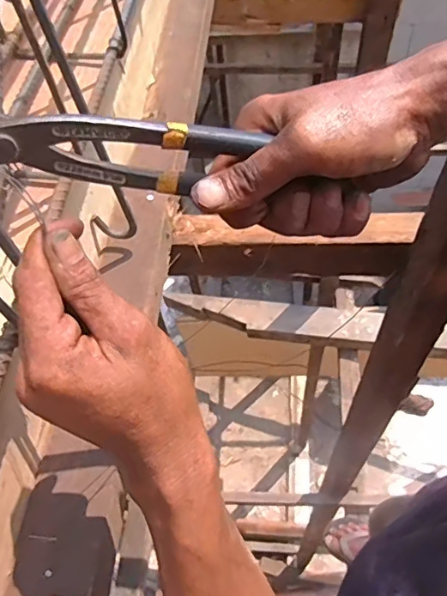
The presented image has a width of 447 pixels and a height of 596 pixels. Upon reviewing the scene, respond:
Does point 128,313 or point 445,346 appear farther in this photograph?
point 445,346

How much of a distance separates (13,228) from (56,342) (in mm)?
226

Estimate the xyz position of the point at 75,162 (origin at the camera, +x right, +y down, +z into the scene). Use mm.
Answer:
(-77, -71, 266)

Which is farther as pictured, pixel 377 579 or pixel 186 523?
pixel 377 579

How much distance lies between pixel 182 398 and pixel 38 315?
8.5cm

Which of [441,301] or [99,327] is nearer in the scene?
[99,327]

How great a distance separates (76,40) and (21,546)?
53.2 cm

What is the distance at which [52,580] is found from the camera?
1.271 ft

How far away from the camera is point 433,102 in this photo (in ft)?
0.810

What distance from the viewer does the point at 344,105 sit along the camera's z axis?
0.243 metres

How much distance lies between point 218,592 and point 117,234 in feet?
1.174

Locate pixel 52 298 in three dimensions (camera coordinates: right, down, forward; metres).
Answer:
(-0.082, 0.000, 0.247)

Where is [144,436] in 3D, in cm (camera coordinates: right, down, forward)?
(-4.0, 6.9, 26.3)

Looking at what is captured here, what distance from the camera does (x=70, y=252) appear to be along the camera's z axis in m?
0.255

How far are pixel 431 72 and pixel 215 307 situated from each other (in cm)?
142.3

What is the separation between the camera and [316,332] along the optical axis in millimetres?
1592

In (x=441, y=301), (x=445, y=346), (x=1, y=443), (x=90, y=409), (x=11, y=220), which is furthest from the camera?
(x=445, y=346)

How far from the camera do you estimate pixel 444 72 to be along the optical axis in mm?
240

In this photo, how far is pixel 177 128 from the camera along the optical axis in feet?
0.830

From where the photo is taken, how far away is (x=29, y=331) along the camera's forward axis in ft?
0.790

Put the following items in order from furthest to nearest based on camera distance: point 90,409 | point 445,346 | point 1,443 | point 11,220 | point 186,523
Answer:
point 445,346, point 11,220, point 1,443, point 186,523, point 90,409

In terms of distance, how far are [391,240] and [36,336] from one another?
1.586 feet

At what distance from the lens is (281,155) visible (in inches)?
9.62
